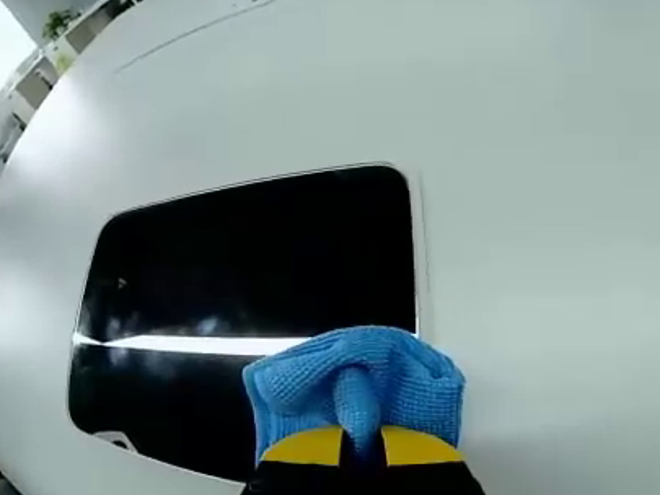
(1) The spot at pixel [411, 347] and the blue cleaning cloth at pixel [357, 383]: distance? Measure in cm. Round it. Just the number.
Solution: 2
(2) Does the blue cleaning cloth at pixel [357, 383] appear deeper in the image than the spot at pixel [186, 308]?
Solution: no
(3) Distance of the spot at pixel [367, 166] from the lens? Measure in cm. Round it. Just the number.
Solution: 18
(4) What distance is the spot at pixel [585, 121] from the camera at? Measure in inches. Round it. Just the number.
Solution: 6
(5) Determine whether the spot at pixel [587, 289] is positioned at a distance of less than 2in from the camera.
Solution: no
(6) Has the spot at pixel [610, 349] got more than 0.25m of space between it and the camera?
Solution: no
